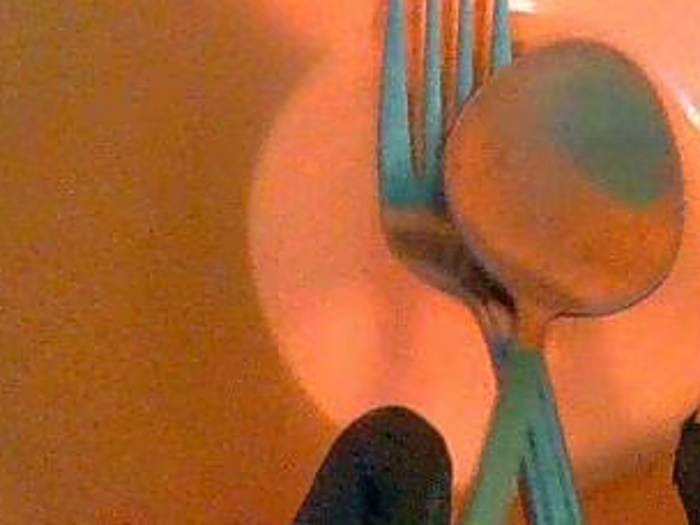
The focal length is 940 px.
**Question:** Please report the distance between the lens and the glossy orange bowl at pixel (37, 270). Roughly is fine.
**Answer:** Approx. 13 cm

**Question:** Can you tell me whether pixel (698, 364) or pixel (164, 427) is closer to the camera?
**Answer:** Pixel (164, 427)

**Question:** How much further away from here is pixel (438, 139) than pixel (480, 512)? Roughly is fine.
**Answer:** Approx. 4 cm

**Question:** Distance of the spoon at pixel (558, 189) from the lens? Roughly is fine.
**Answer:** Approx. 15 cm

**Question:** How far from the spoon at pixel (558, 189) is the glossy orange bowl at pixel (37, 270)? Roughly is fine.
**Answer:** Approx. 8 cm

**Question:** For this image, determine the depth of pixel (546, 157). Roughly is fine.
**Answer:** Approx. 15 cm

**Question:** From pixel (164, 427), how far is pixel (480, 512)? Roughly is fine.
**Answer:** Approx. 5 cm

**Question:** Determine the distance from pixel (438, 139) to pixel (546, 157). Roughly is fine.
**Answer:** Approx. 2 cm

